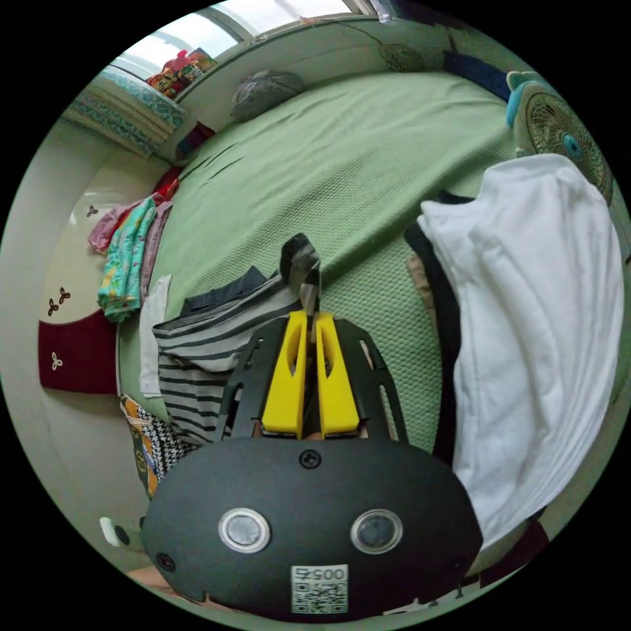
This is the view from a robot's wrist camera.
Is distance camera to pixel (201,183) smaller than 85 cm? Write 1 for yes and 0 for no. 1
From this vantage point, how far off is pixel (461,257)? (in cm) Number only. 9.1
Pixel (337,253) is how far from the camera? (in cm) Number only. 22.4
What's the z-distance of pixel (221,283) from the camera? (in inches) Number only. 12.4
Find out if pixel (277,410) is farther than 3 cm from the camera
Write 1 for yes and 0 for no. 1
